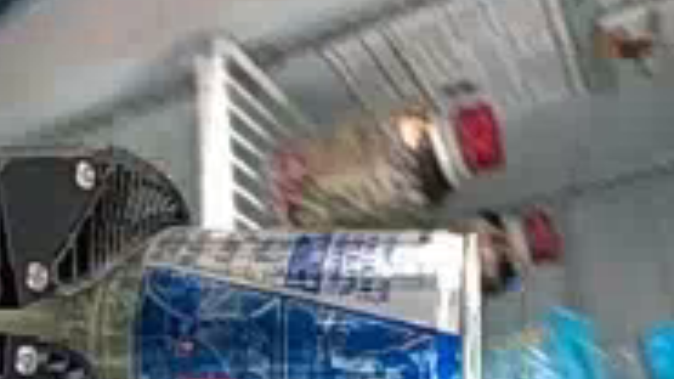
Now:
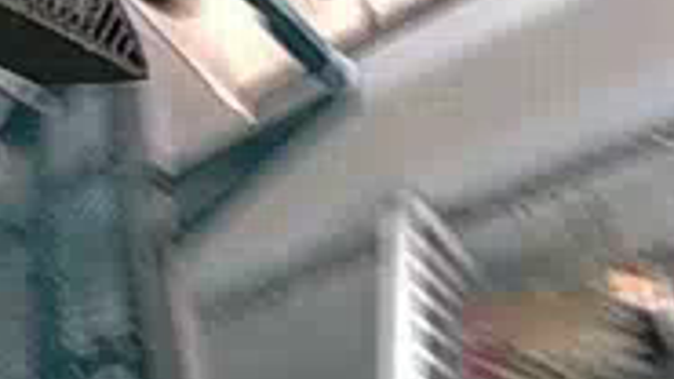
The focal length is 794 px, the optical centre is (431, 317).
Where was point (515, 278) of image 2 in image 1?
[329, 113]
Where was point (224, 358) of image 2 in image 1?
hidden
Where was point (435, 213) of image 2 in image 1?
[248, 57]
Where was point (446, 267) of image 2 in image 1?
[259, 107]
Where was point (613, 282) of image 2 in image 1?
[399, 125]
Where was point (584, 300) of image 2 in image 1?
[376, 140]
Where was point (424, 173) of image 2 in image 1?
[232, 18]
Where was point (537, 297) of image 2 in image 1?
[336, 137]
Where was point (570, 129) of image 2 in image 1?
out of view
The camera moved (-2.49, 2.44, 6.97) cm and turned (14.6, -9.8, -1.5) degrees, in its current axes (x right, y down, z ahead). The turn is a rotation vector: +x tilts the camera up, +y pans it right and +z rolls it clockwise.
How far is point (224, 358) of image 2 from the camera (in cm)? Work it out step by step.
In image 1: hidden, so can't triangulate
Estimated depth ≈ 54.3 cm
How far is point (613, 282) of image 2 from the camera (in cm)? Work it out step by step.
In image 1: (399, 125)
Lens distortion: small
Corrected for the turn = (399, 125) rotated by (-14.6, 9.8, 1.5) degrees = (537, 332)
Parallax in x = 537 - 613 = -76 px
Pixels from centre = 537 - 431 = 106 px
Depth = (focal length * move right - pixels from centre * move ahead) / parallax = (794 * (-2.49) - 106 * 6.97) / (-76) = (-1977.06 - 738.82) / (-76) = -2715.88 / (-76) = 35.7 cm
